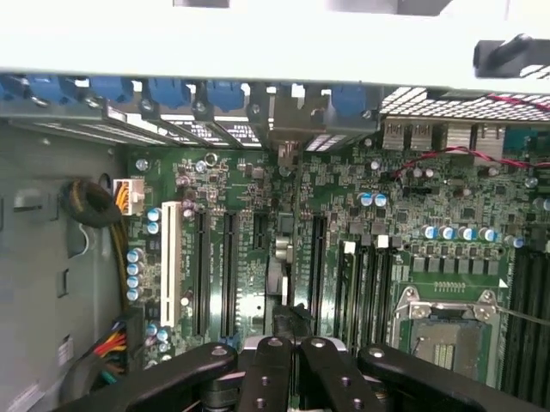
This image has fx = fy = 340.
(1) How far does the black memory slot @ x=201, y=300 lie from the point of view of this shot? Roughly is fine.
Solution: 24 cm
